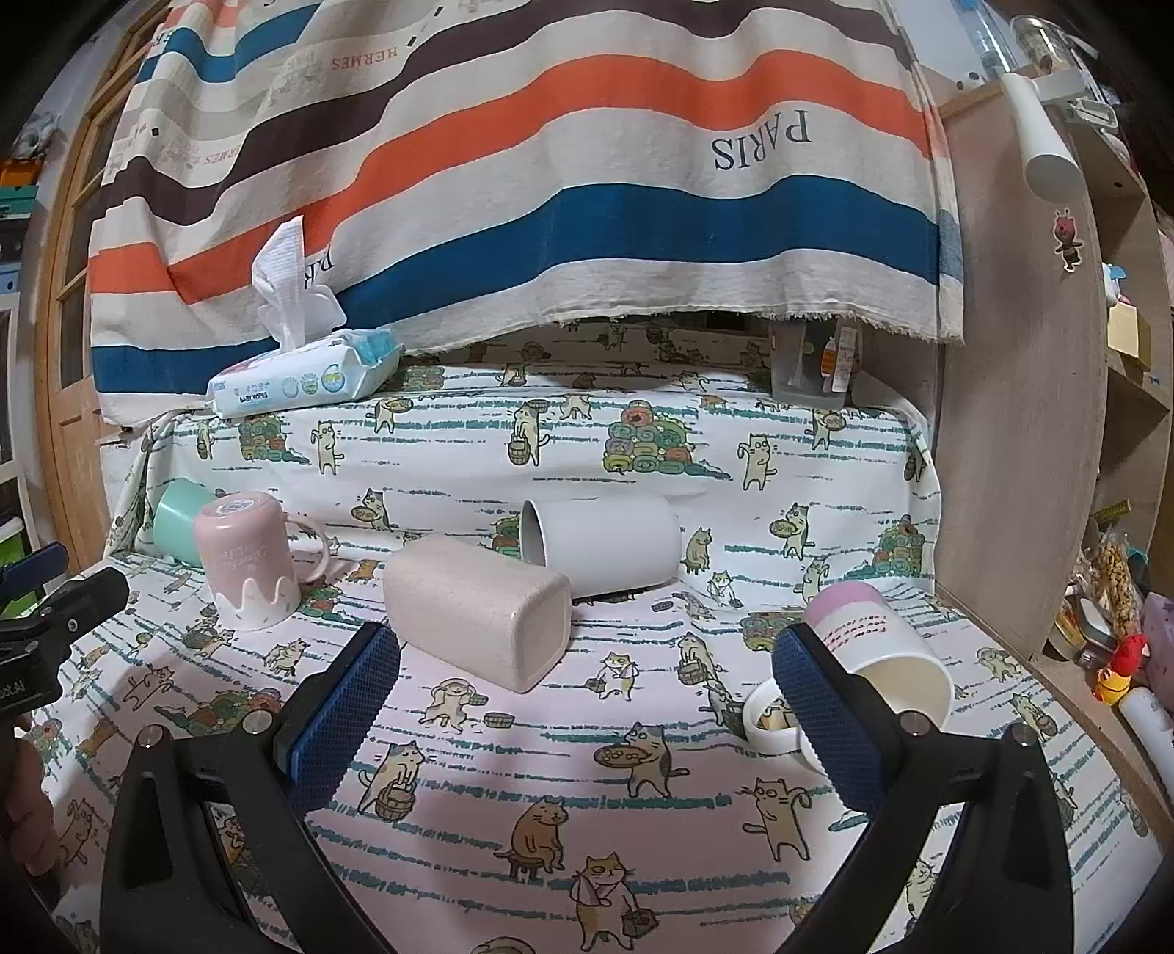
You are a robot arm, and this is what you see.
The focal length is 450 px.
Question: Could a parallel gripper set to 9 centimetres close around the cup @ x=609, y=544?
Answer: Yes.

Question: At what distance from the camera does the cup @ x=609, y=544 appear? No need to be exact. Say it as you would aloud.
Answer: Thirty-two centimetres.

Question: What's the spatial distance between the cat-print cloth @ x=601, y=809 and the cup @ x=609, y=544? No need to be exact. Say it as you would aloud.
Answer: Nineteen centimetres.

